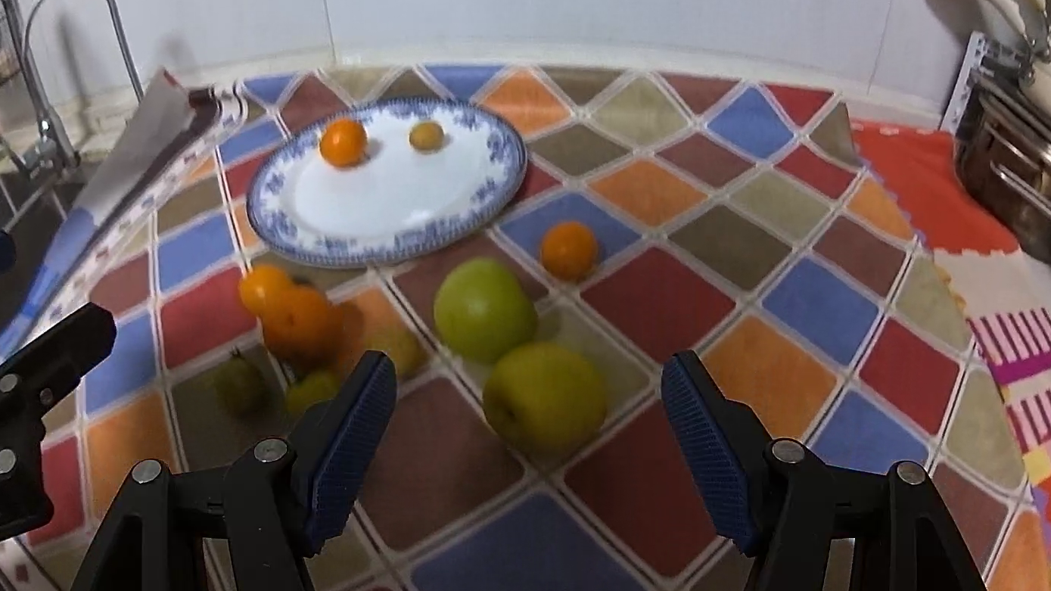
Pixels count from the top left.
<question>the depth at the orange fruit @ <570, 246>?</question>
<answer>255 mm</answer>
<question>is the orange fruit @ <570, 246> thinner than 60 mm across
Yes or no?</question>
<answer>yes</answer>
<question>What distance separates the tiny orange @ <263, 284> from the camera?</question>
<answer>226 mm</answer>
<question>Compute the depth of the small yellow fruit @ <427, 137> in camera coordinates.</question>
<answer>362 mm</answer>
